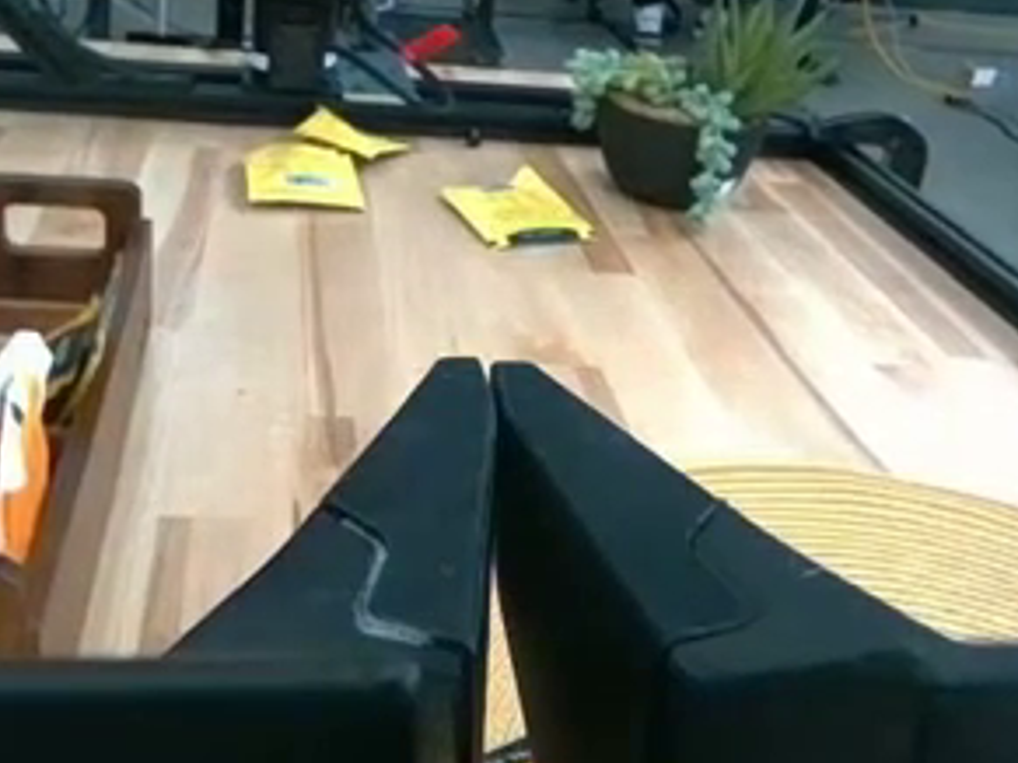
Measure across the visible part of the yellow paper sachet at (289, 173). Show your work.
Real size: about 6.4 cm
Endpoints: (246, 172), (358, 177)
Apparent size = sqrt((358 - 246)^2 + (177 - 172)^2) = 112 px
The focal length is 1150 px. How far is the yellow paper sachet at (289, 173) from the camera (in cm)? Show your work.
Distance = focal length * real size / apparent size = 1150 * 6.4 / 112 = 65.7 cm
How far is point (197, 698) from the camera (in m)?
0.034
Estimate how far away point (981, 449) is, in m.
0.463
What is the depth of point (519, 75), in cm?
86.3
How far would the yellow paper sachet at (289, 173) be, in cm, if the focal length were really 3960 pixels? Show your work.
Distance = focal length * real size / apparent size = 3960 * 6.4 / 112 = 226.3 cm
